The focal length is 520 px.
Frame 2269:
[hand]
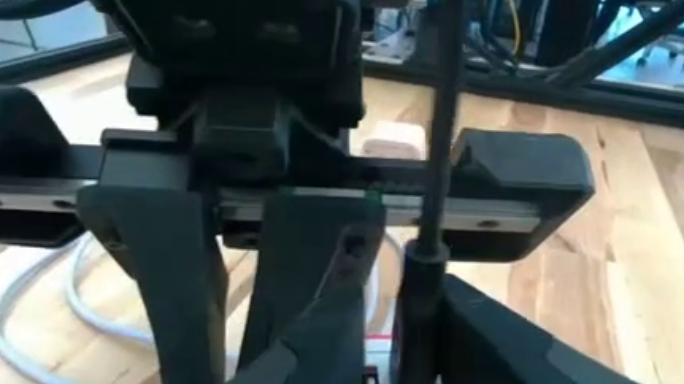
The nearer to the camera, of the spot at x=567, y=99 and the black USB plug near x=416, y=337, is the black USB plug near x=416, y=337.
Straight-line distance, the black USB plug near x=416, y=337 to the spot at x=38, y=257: twenty-four centimetres.
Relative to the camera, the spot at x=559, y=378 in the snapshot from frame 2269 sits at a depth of six centimetres.
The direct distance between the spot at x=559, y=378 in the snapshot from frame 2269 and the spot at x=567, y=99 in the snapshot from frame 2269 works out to fifty-three centimetres.
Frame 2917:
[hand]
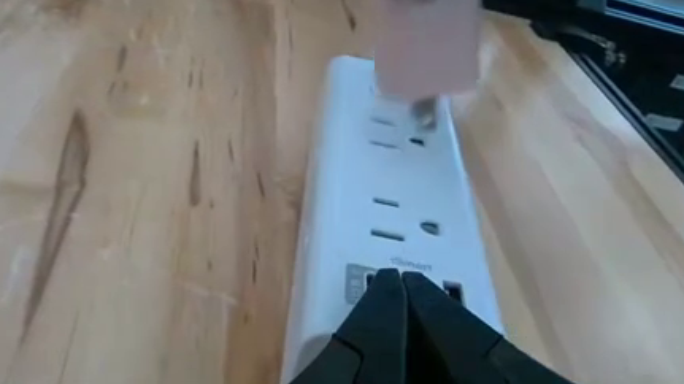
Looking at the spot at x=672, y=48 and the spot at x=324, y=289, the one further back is the spot at x=672, y=48.
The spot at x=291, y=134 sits twenty-four centimetres from the camera.
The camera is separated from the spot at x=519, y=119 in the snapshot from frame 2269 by fifty-one centimetres.
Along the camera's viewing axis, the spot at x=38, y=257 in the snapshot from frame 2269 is twenty-seven centimetres out.
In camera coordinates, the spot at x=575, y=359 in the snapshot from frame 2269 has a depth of seven centimetres.
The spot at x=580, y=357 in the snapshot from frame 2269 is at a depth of seven centimetres.
